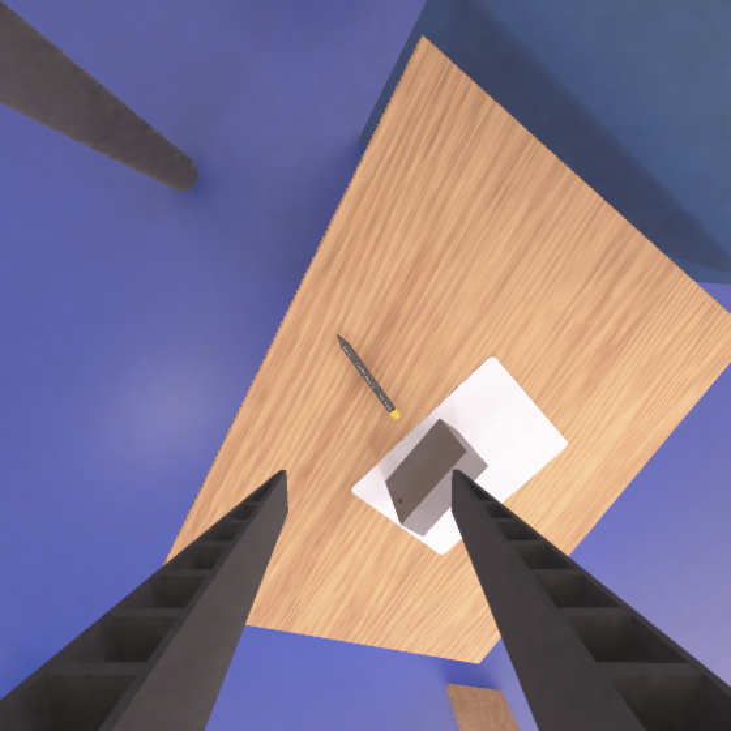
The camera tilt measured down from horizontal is 68 deg.
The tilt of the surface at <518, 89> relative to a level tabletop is 90 deg.
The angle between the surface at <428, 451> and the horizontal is 90 deg.
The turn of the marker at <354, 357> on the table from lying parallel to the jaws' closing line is 57 deg.
